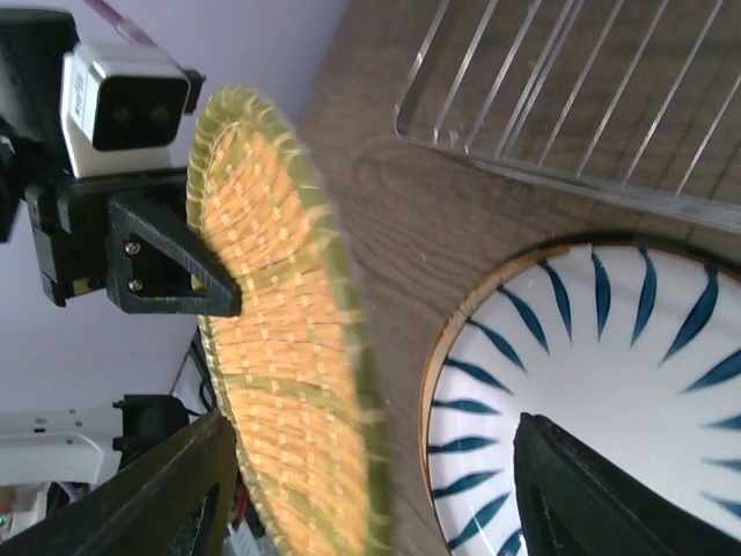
Prompt: Swinging the camera to the left, is the dish rack at (600, 99) lost from view later or earlier than the middle of the current shot?
Response: earlier

Prompt: Is the dish rack at (600, 99) closest to the right or left edge of the photo?
Response: right

